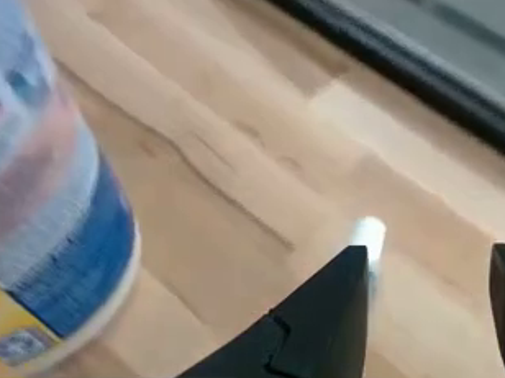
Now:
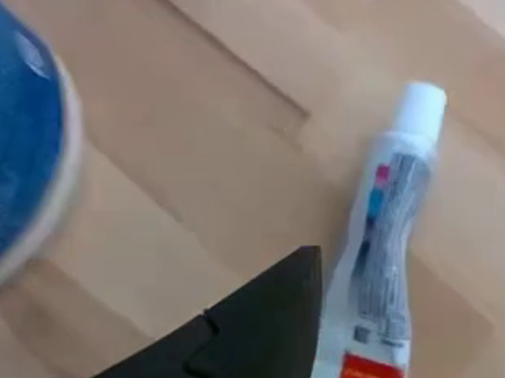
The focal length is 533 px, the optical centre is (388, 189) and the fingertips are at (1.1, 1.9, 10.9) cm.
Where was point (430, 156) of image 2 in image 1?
[372, 265]
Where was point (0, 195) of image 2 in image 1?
[92, 276]
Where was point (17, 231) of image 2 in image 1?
[94, 309]
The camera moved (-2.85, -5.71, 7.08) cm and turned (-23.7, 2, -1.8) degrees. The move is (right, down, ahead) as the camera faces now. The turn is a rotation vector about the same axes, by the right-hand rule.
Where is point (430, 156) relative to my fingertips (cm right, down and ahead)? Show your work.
In image 1: (372, 265)
Lens distortion: small
With the camera's turn undone = (372, 265) rotated by (23.7, -2, 1.8) degrees = (354, 39)
Parallax in y = 39 - 156 = -117 px
Pixels from centre = 39 - 189 = -150 px
Depth = (focal length * move down - pixels from centre * move ahead) / parallax = (533 * (-5.71) - (-150) * 7.08) / (-117) = (-3043.43 - (-1062)) / (-117) = -1981.43 / (-117) = 16.9 cm
Right of the camera = (x - centre x) * depth / focal length = (430 - 388) * 16.9 / 533 = 1.3 cm
Down from the camera = (y - centre y) * depth / focal length = (156 - 189) * 16.9 / 533 = -1.0 cm
Offset = (right, down, depth) - fingertips = (1.3, -1.0, 16.9) - (1.1, 1.9, 10.9) = (0.2, -2.9, 6.0) cm
Between the fingers? no
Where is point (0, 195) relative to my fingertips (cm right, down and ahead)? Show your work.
In image 1: (92, 276)
Lens distortion: small
With the camera's turn undone = (92, 276) rotated by (23.7, -2, 1.8) degrees = (61, 41)
Parallax in y = 41 - 195 = -154 px
Pixels from centre = 41 - 189 = -148 px
Depth = (focal length * move down - pixels from centre * move ahead) / parallax = (533 * (-5.71) - (-148) * 7.08) / (-154) = (-3043.43 - (-1047.84)) / (-154) = -1995.59 / (-154) = 13.0 cm
Right of the camera = (x - centre x) * depth / focal length = (0 - 388) * 13.0 / 533 = -9.5 cm
Down from the camera = (y - centre y) * depth / focal length = (195 - 189) * 13.0 / 533 = 0.1 cm
Offset = (right, down, depth) - fingertips = (-9.5, 0.1, 13.0) - (1.1, 1.9, 10.9) = (-10.6, -1.8, 2.1) cm
Between the fingers? no
